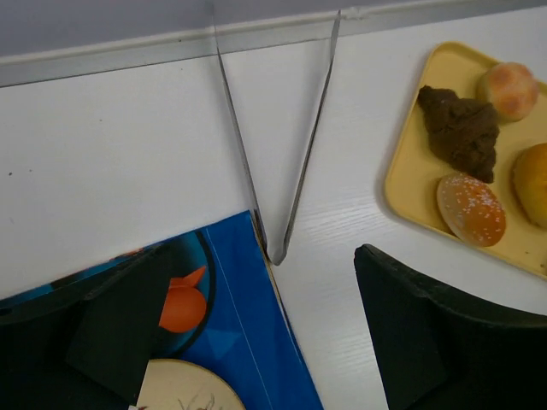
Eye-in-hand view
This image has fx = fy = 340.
1. Give the horizontal offset in the image from the fingertips to the bread seen at 472,211. Round it.
20 centimeters right
2. Teleop check — nudging the hand 20 centimeters forward, would it still be short of the tray seen at 455,67?
Yes
3. The tray seen at 455,67, left of the hand or right of it?
Right
4. would 9.3 centimeters of forward travel leave the gripper short of the bread seen at 472,211
Yes
